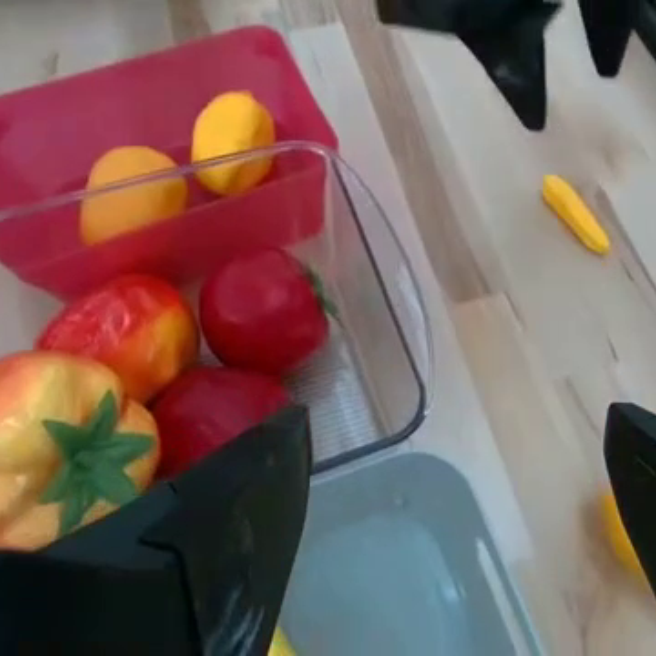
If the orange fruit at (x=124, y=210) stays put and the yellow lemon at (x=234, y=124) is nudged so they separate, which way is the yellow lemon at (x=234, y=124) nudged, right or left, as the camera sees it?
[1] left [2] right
2
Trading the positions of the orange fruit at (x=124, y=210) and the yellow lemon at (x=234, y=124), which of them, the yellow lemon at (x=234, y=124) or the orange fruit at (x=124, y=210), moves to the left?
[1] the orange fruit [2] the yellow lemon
2
